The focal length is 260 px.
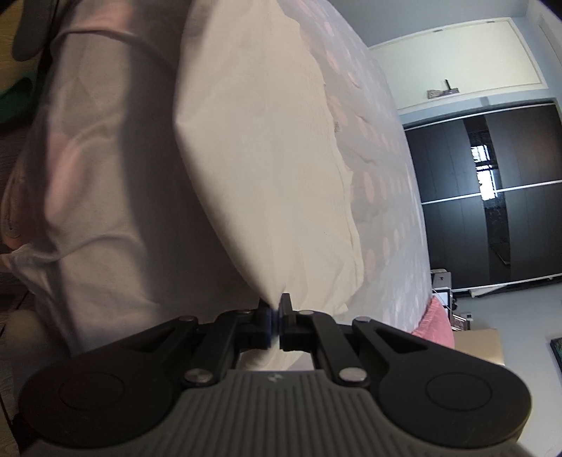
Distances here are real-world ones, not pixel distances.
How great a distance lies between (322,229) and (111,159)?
27.5 centimetres

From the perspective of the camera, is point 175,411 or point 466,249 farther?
point 466,249

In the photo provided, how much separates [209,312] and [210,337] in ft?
0.44

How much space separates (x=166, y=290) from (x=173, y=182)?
0.08 m

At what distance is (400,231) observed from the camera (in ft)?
2.71

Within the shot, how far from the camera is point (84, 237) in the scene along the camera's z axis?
133 mm

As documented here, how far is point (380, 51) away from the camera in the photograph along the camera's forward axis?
213.5 cm

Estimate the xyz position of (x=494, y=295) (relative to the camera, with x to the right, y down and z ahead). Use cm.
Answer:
(216.8, 58.0, 190.9)

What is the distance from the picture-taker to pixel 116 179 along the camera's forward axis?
0.15m

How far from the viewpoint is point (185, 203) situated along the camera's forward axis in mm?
196

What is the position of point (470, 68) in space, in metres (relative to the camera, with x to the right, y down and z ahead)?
(1.895, -1.646, 1.631)

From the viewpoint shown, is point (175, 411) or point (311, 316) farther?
point (311, 316)

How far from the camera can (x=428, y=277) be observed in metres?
1.40

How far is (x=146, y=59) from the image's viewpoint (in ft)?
0.55

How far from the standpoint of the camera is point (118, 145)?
154 mm

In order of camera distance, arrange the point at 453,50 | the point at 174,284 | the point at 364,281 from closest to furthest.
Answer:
the point at 174,284 < the point at 364,281 < the point at 453,50

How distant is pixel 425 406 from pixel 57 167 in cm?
21.0

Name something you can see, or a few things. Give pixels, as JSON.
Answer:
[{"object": "cream garment", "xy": [266, 168]}]
